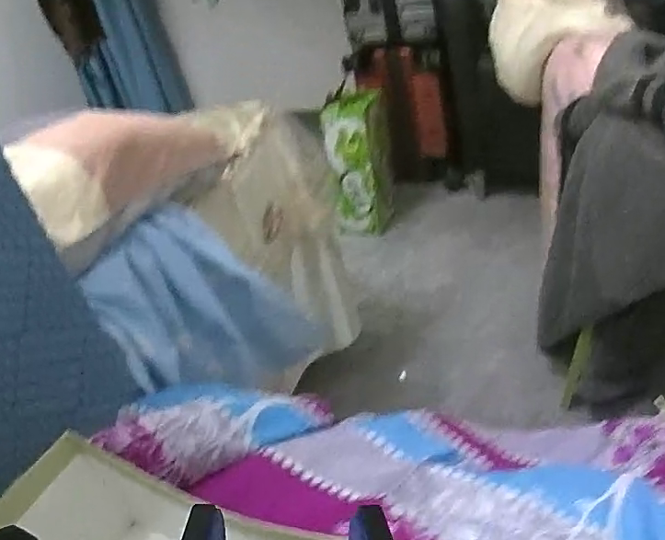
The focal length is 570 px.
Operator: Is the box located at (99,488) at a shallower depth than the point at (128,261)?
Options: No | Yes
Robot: Yes
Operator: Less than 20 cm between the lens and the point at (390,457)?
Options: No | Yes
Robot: No
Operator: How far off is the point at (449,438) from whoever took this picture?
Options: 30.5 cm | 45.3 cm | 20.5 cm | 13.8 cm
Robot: 45.3 cm
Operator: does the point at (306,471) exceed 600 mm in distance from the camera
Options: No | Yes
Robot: No
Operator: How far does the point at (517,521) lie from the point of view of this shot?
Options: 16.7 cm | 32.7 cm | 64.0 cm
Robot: 32.7 cm
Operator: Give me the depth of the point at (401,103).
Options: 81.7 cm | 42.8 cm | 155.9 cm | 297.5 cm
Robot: 155.9 cm
